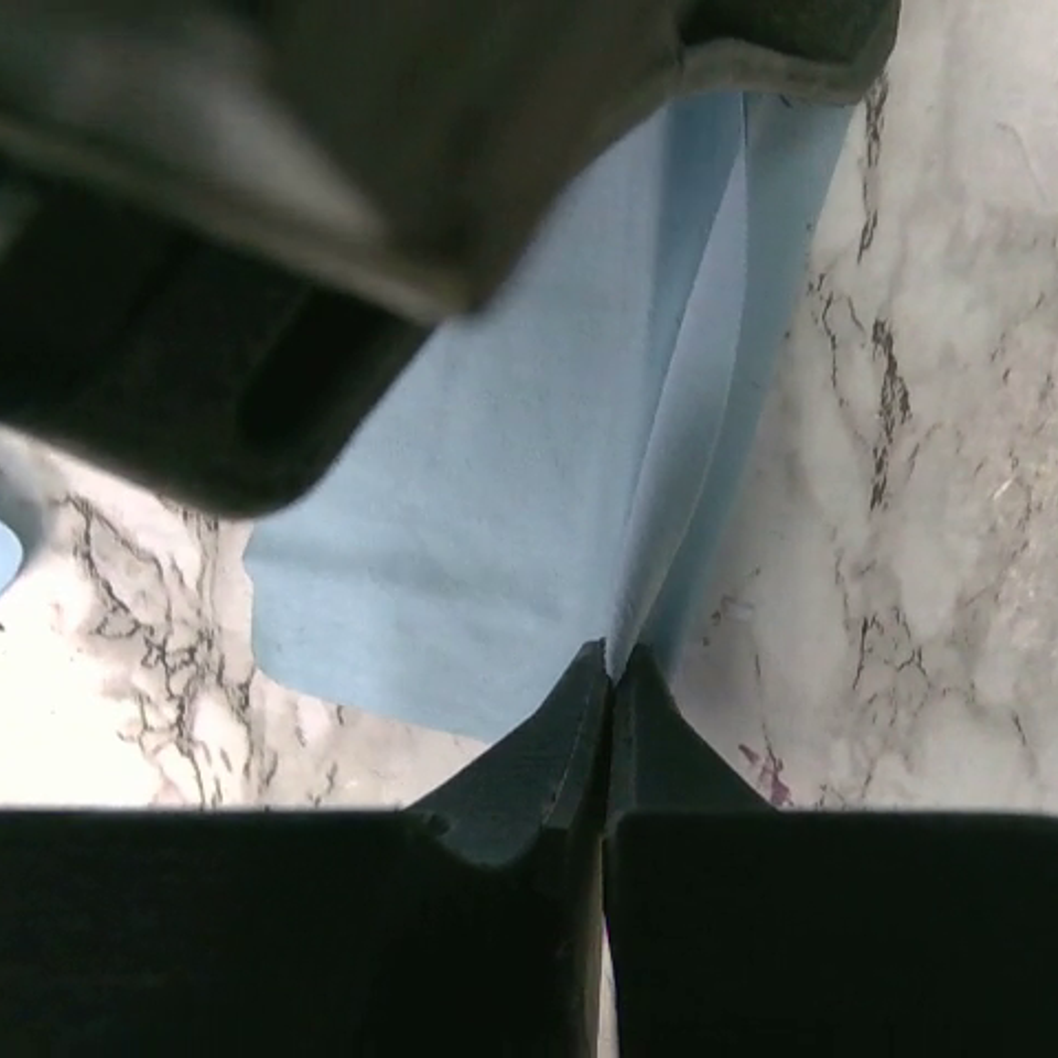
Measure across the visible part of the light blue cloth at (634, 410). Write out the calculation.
Real size ≈ 12.7 cm
Opposite edges: (361, 706), (817, 214)
Size in the image = sqrt((817 - 361)^2 + (706 - 214)^2) = 671 px
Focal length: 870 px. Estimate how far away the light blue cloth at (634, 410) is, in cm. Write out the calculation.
Depth = focal length * real size / size in the image = 870 * 12.7 / 671 = 16.5 cm
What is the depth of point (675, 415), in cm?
14.6
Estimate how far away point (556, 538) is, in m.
0.158
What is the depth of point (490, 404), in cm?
15.4
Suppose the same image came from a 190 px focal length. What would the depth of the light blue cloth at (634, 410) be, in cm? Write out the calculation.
Depth = focal length * real size / size in the image = 190 * 12.7 / 671 = 3.6 cm
